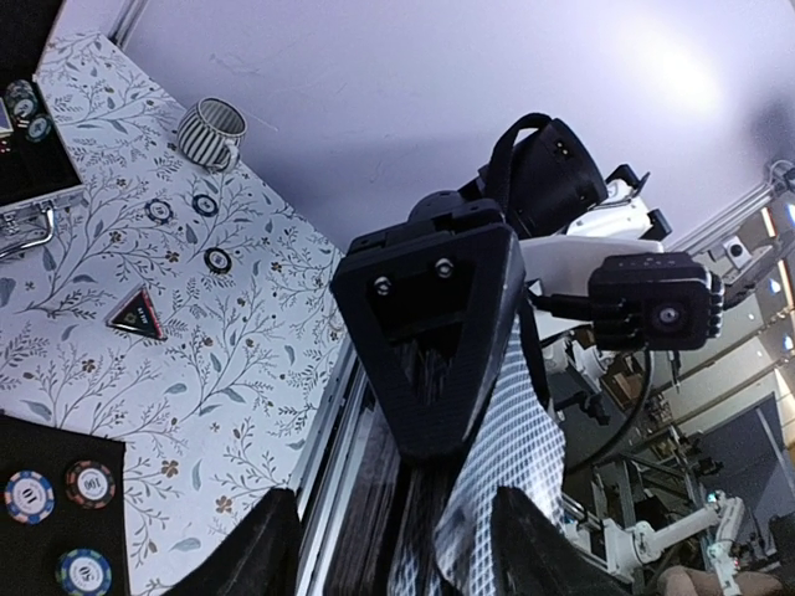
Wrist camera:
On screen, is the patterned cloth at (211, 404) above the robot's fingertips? Yep
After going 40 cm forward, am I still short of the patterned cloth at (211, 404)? Nope
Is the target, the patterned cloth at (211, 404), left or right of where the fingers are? left
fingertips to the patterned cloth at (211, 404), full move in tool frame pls Left 19.1 cm, down 19.1 cm, forward 25.2 cm
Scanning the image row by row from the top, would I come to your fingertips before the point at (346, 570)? Yep
